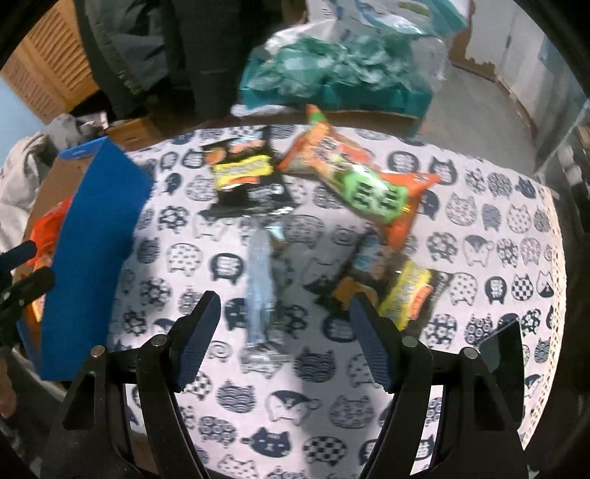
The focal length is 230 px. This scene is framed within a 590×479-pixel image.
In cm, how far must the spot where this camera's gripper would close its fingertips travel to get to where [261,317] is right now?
7.2

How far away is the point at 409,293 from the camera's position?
0.17 metres

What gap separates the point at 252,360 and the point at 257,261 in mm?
97

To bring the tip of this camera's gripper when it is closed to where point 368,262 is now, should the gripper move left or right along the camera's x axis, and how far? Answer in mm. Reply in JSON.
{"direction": "right", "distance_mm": 70}

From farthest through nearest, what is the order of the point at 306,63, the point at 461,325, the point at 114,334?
the point at 306,63 > the point at 114,334 > the point at 461,325

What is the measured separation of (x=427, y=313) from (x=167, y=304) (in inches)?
10.20

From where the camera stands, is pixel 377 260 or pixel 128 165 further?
pixel 128 165

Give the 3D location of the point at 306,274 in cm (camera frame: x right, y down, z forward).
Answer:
(2.0, 3.5, 21.9)

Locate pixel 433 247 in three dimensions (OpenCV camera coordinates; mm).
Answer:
(155, 10, 202)

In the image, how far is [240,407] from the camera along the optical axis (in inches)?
6.83

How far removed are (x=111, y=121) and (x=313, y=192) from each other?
3.421ft

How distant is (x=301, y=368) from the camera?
18.7 cm

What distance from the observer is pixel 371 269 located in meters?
0.18

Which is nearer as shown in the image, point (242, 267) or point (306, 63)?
point (242, 267)

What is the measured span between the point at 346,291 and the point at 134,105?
69.6 centimetres

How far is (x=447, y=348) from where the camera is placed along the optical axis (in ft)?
0.55

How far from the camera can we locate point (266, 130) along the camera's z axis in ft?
0.79

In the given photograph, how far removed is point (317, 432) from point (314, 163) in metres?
0.25

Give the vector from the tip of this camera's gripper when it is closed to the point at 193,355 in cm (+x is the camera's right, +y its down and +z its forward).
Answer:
(-3.8, 1.0, -5.3)

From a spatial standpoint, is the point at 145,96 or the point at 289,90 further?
the point at 145,96

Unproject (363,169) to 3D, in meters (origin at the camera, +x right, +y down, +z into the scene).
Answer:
(0.064, -0.057, 0.175)

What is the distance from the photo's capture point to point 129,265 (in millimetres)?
236

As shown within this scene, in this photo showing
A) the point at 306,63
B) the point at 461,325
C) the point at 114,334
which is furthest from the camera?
the point at 306,63

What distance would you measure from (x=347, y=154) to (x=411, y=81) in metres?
0.24

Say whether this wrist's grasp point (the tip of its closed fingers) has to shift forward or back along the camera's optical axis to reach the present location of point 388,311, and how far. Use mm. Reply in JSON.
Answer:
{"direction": "forward", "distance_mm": 39}

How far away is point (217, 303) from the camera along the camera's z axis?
0.359 feet

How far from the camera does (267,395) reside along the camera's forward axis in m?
0.18
